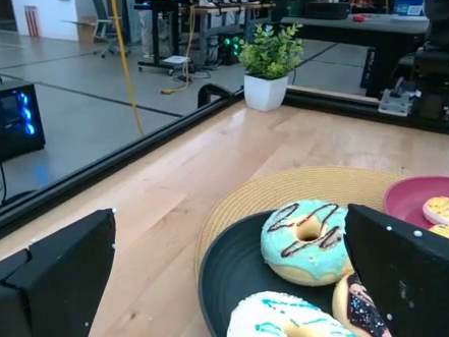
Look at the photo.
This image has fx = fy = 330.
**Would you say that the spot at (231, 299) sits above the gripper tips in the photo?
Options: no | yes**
no

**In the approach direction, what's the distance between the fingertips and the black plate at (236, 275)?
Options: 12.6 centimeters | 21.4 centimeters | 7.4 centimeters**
12.6 centimeters

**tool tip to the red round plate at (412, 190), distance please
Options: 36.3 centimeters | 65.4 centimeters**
36.3 centimeters

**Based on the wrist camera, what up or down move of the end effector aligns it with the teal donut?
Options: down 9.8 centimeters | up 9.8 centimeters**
down 9.8 centimeters

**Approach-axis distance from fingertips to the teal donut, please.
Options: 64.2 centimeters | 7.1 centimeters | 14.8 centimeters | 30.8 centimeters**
14.8 centimeters

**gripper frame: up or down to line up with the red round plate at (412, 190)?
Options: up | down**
down

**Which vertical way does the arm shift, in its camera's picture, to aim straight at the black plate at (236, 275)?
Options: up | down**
down

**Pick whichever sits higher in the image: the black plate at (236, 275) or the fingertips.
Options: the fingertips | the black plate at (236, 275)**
the fingertips

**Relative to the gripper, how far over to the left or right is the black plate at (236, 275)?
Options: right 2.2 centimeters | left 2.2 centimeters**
right 2.2 centimeters

